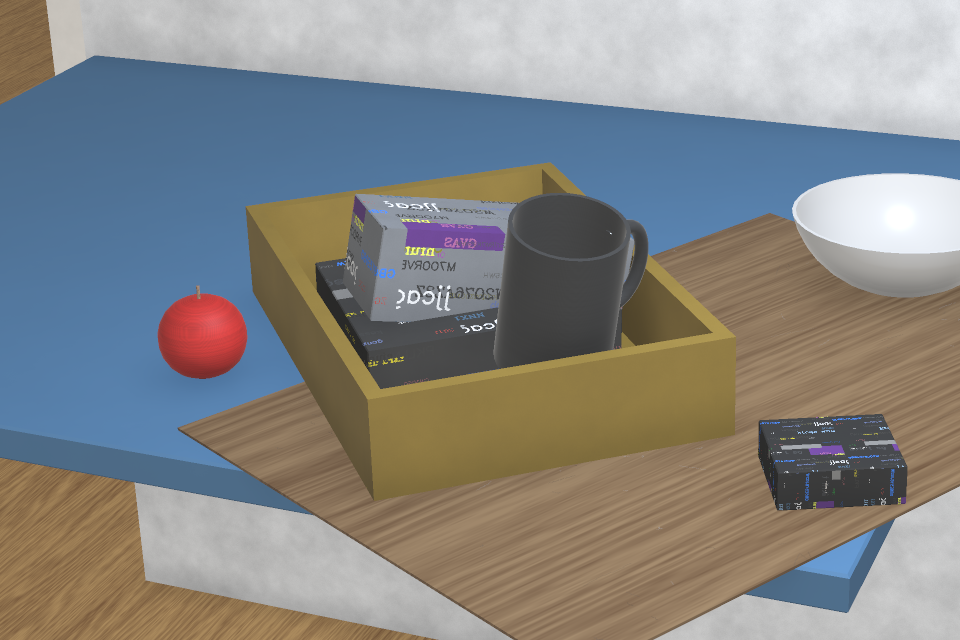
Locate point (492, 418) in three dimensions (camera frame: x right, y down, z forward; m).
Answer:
(0.008, 0.066, 1.436)

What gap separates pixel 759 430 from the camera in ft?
4.78

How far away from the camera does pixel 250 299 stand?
1756 millimetres

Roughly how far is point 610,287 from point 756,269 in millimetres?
355

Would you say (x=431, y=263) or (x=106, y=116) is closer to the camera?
(x=431, y=263)

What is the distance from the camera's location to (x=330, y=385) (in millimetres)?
1513

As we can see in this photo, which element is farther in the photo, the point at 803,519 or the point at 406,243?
the point at 406,243

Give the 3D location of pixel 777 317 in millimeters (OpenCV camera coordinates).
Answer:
(232, -2, 1680)

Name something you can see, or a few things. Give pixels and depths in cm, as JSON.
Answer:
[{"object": "bowl", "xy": [885, 226], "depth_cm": 179.3}]

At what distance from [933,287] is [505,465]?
1.376 feet

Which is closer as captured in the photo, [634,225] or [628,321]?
[634,225]

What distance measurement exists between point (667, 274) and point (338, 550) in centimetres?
105.8

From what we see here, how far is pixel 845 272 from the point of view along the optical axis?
66.29 inches

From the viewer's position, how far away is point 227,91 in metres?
2.27

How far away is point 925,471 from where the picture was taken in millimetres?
1442

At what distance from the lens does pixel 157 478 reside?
1520mm

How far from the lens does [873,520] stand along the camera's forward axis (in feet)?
4.54

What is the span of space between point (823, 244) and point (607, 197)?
307 mm
